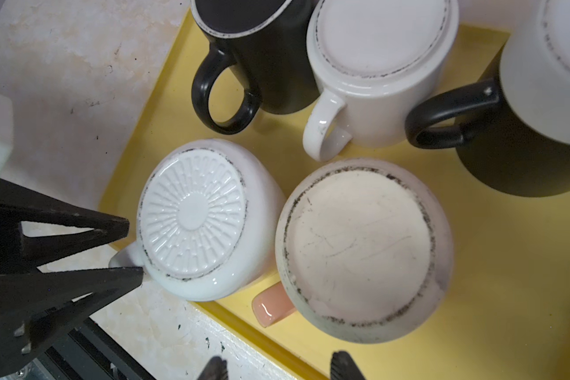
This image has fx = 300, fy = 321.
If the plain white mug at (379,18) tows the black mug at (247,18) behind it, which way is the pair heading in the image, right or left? right
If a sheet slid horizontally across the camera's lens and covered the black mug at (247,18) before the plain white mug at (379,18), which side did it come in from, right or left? left
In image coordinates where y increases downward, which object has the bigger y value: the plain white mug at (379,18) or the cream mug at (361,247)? the cream mug
